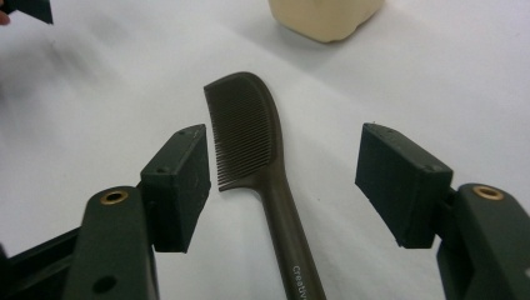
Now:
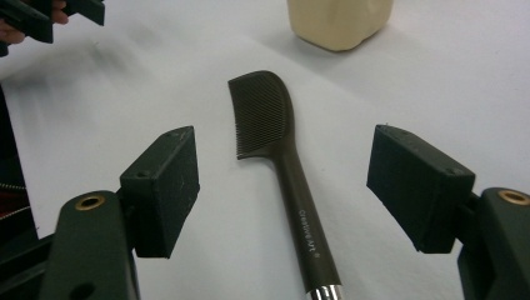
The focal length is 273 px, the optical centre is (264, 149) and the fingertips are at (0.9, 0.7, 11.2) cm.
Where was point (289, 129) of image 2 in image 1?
[277, 151]
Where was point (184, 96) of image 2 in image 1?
[156, 108]
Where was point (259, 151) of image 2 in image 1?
[244, 181]
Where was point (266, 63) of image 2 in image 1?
[247, 60]
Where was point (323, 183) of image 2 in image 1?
[318, 217]
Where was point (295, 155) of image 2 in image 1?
[285, 185]
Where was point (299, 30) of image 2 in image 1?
[282, 18]
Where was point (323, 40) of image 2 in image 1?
[311, 30]
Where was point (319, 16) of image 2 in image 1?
[304, 4]
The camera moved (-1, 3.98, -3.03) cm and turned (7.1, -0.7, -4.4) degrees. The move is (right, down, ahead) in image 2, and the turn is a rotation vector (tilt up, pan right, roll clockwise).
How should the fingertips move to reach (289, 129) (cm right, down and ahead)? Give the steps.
Same point in image 1: (277, 151)
Lens distortion: small
Without the rotation = (277, 151) rotated by (-7.1, 0.7, 4.4) degrees = (279, 186)
Parallax in y = 186 − 129 = 57 px
Pixels from centre = 186 − 149 = 37 px
Depth = (focal length × move down − pixels from centre × move ahead) / parallax = (273 × 3.98 − 37 × (-3.03)) / 57 = (1086.54 − (-112.11)) / 57 = 1198.65 / 57 = 21.0 cm
Right of the camera = (x − centre x) × depth / focal length = (289 − 264) × 21.0 / 273 = 1.9 cm
Down from the camera = (y − centre y) × depth / focal length = (129 − 149) × 21.0 / 273 = -1.5 cm
Offset = (right, down, depth) − fingertips = (1.9, -1.5, 21.0) − (0.9, 0.7, 11.2) = (1.0, -2.2, 9.8) cm
Between the fingers? no
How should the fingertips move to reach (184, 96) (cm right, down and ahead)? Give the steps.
Same point in image 1: (156, 108)
Lens distortion: small
Without the rotation = (156, 108) rotated by (-7.1, 0.7, 4.4) degrees = (163, 134)
Parallax in y = 134 − 96 = 38 px
Pixels from centre = 134 − 149 = -15 px
Depth = (focal length × move down − pixels from centre × move ahead) / parallax = (273 × 3.98 − (-15) × (-3.03)) / 38 = (1086.54 − 45.45) / 38 = 1041.09 / 38 = 27.4 cm
Right of the camera = (x − centre x) × depth / focal length = (184 − 264) × 27.4 / 273 = -8.0 cm
Down from the camera = (y − centre y) × depth / focal length = (96 − 149) × 27.4 / 273 = -5.3 cm
Offset = (right, down, depth) − fingertips = (-8.0, -5.3, 27.4) − (0.9, 0.7, 11.2) = (-8.9, -6.0, 16.2) cm
Between the fingers? no
